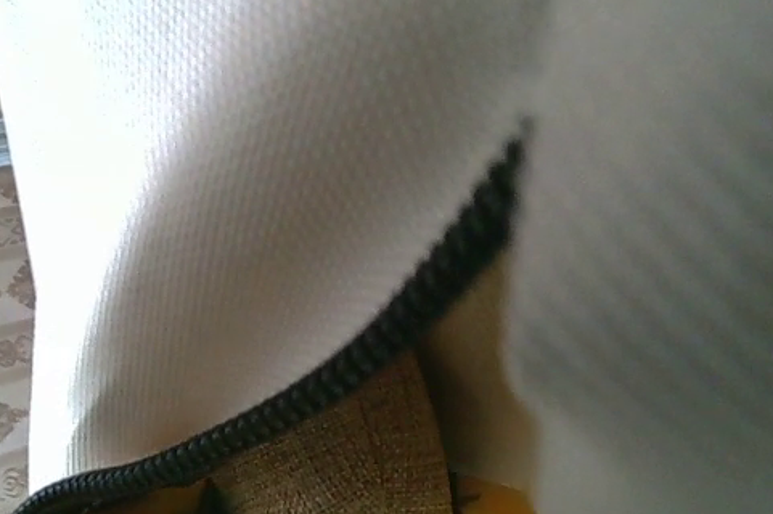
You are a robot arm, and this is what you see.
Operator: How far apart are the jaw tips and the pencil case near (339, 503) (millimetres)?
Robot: 18 millimetres.
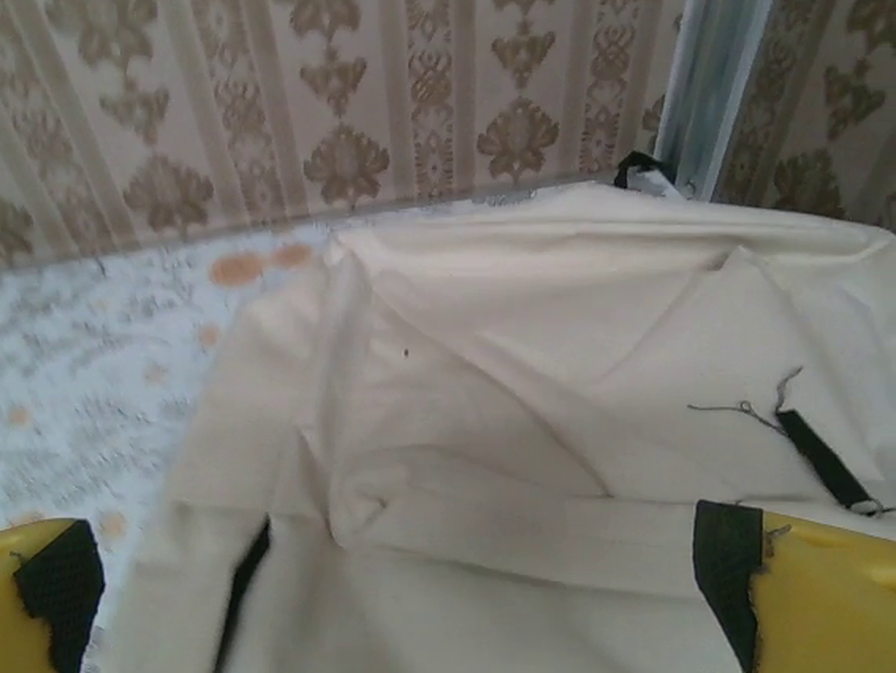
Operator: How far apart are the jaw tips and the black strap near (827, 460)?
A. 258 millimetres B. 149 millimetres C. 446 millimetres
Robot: A. 258 millimetres
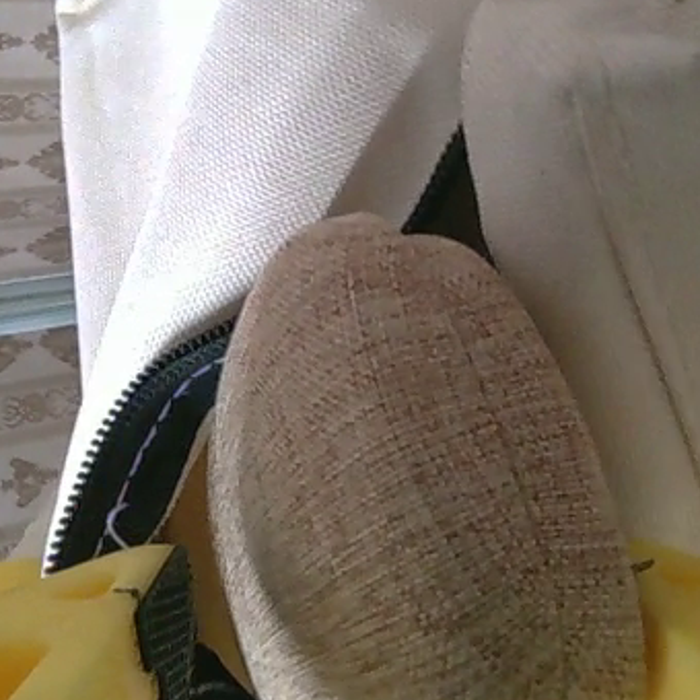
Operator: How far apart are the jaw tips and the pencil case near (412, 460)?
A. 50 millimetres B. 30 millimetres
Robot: B. 30 millimetres
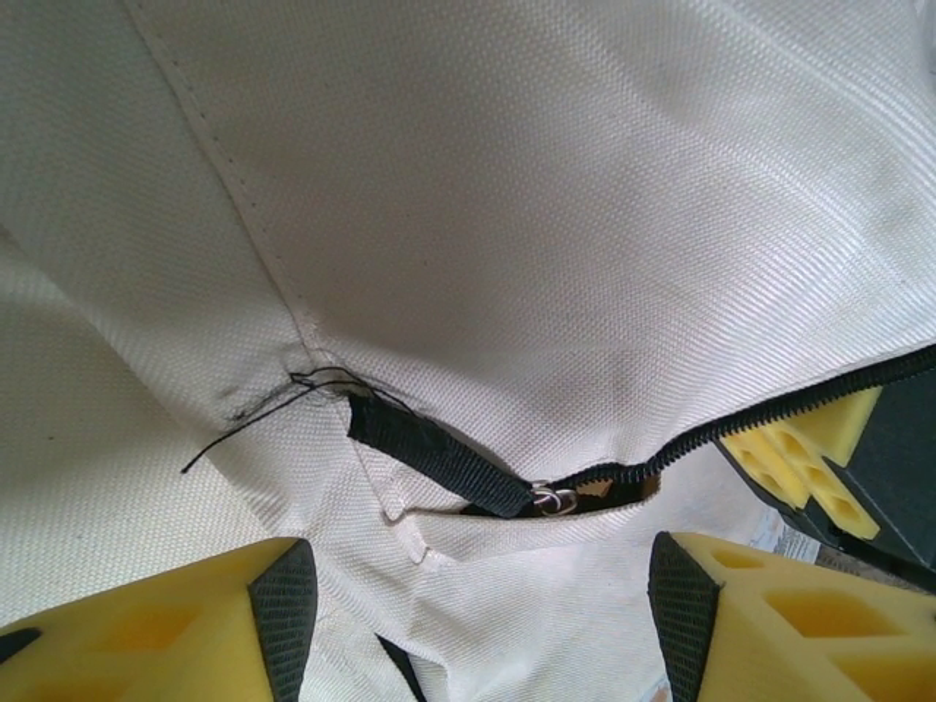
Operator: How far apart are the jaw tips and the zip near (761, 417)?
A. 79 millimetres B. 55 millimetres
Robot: A. 79 millimetres
